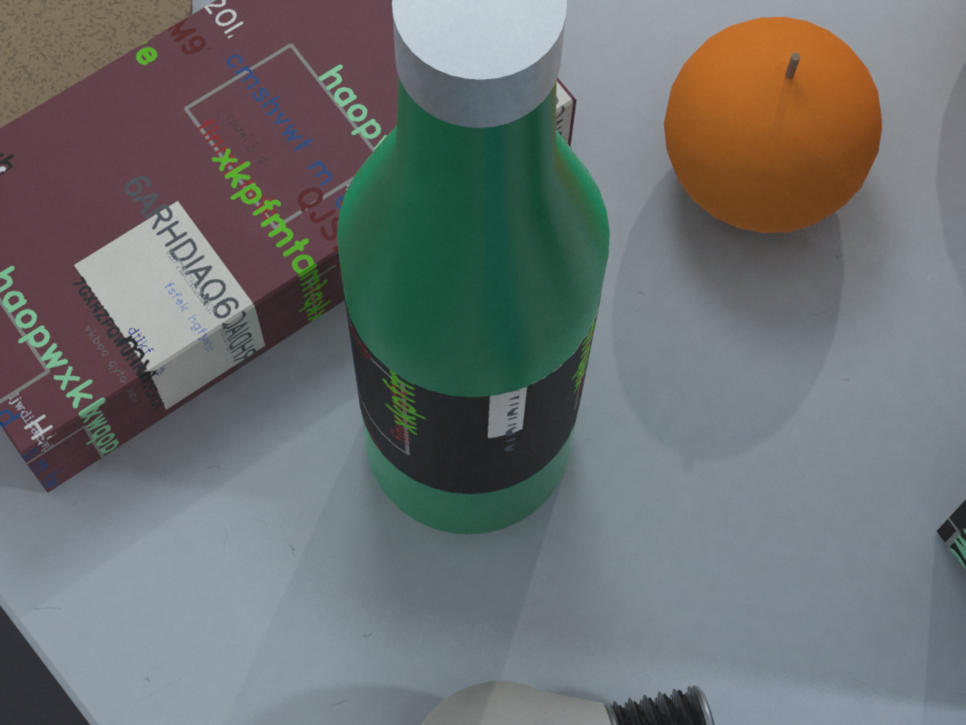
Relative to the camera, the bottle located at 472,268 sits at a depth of 364 mm.
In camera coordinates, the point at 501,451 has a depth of 447 mm.
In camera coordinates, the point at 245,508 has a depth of 516 mm.
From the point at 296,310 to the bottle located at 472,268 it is 166 mm.
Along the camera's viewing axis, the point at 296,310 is 522 mm out.
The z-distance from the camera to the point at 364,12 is 534 mm.
